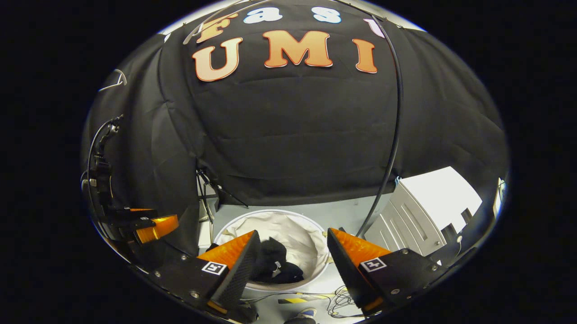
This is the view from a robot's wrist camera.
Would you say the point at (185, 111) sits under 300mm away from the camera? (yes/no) No
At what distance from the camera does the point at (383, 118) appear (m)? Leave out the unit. 0.746
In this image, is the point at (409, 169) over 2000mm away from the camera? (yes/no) No
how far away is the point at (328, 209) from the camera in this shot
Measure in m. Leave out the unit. 1.085
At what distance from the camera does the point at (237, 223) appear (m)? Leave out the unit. 0.492
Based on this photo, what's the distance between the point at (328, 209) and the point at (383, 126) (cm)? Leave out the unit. 82.1
